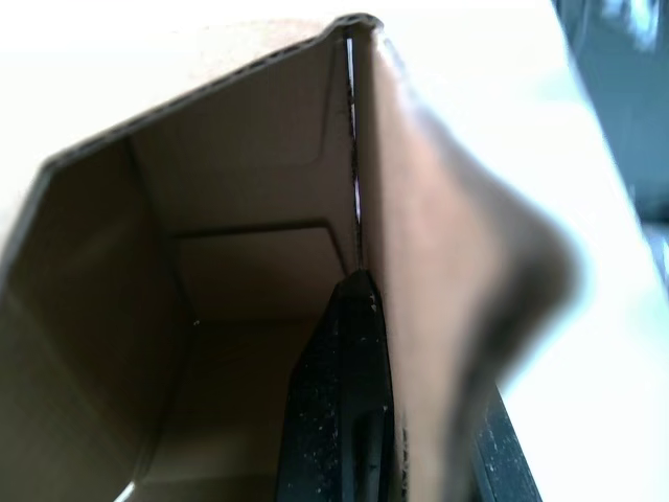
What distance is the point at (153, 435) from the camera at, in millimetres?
About 106 millimetres.
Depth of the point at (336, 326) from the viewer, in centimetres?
About 7.1 centimetres.
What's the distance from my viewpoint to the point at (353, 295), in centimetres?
About 7.4 centimetres.
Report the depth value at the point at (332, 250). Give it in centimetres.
Roughly 11.7 centimetres from the viewpoint.
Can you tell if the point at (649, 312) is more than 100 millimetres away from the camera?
Yes.
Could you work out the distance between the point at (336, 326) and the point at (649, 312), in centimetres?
Best guess: 28.9 centimetres.
